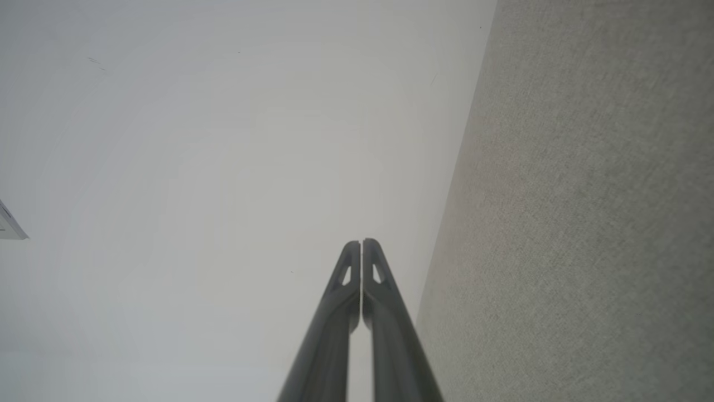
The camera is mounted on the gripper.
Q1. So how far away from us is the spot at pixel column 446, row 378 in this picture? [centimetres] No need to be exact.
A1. 38

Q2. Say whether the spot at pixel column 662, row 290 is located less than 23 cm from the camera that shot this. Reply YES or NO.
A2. YES

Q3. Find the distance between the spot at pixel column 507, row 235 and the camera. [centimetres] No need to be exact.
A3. 24

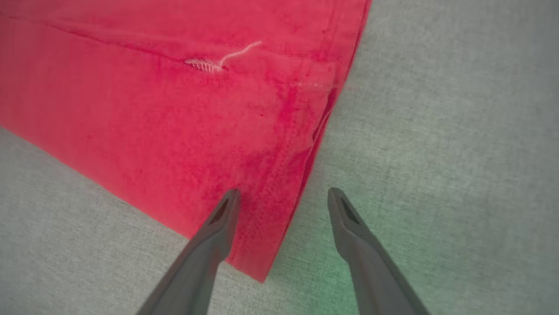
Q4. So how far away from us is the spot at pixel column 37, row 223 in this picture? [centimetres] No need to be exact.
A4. 13

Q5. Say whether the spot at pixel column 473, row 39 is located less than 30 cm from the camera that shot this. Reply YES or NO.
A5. YES

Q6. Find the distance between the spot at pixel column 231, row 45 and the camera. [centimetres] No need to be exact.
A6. 12

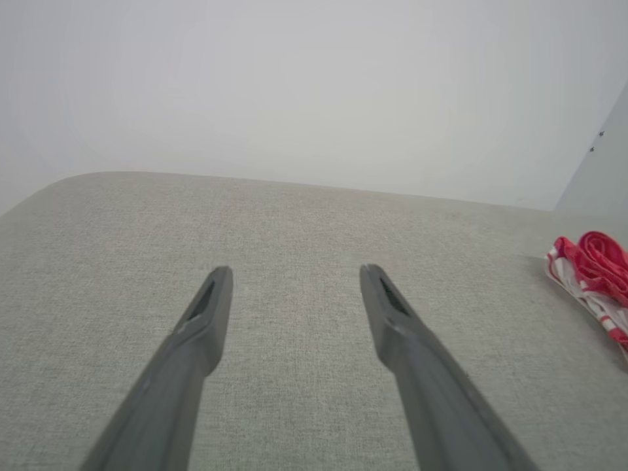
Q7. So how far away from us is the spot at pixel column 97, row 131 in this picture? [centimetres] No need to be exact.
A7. 58

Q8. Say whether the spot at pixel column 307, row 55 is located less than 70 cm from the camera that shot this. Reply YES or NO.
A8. YES

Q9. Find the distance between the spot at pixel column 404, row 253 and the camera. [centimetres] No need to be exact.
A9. 35

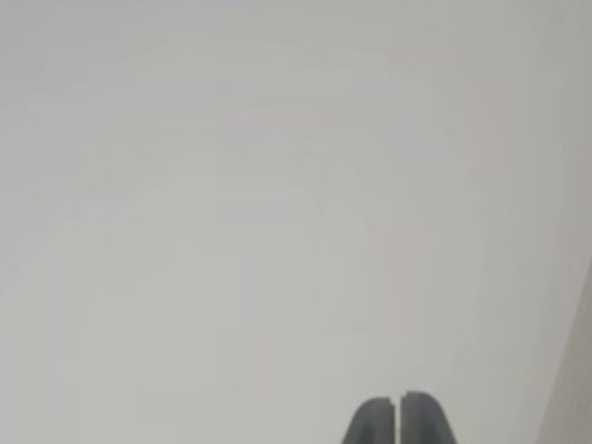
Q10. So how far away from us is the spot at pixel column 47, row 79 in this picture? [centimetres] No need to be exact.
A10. 57

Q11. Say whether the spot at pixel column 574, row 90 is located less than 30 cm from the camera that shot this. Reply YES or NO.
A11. NO

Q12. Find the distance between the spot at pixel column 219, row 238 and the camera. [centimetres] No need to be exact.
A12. 61

